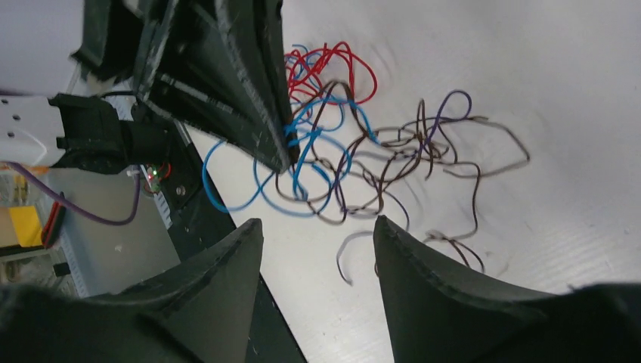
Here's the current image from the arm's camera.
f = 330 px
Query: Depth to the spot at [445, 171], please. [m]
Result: 0.274 metres
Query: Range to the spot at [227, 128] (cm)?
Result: 17.2 centimetres
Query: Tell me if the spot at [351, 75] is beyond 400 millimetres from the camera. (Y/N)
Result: N
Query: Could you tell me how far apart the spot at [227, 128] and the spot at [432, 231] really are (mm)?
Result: 198 millimetres
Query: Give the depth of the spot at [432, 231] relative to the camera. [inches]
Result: 11.1 inches
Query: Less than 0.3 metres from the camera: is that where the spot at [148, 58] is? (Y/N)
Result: Y
